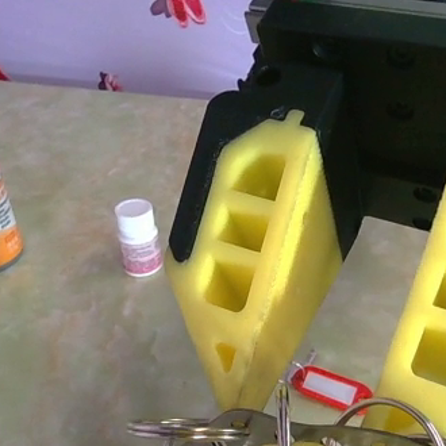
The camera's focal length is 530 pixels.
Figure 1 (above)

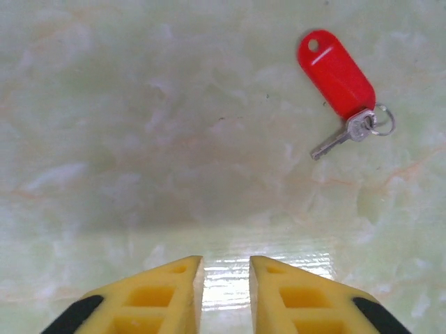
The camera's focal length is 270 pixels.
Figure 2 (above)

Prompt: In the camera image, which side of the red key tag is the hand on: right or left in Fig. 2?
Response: left

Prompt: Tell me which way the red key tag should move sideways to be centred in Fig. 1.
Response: left

